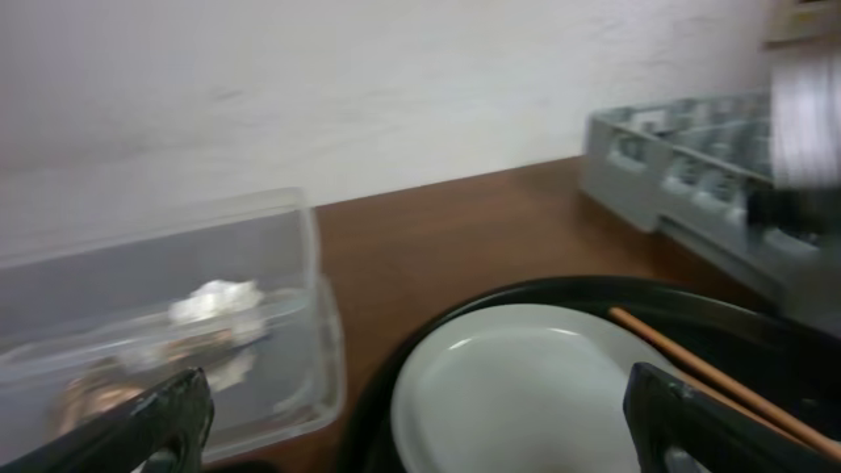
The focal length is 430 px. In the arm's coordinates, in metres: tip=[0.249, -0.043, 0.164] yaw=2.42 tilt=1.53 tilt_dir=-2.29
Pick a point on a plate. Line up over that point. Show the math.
Plate: pixel (513, 380)
Where the gripper would land: below the image
Error right in the image ≈ 0.054 m
Error up in the image ≈ 0.155 m
Image right, in the arm's axes = (cos(yaw), sin(yaw)) = (cos(2.42), sin(2.42)) = (-0.751, 0.661)
Image up, in the arm's axes = (-sin(yaw), cos(yaw)) = (-0.661, -0.751)
Move = error right × image right + error up × image up = 0.054 × (-0.751, 0.661) + 0.155 × (-0.661, -0.751) = (-0.143, -0.081) m
Goal = tip + move = (0.249, -0.043) + (-0.143, -0.081) = (0.106, -0.124) m
Length of the move = √((-0.143)² + (-0.081)²) = 0.164 m
Lined up to begin with (within 0.02 m)? 0.164 ≥ 0.02, so no
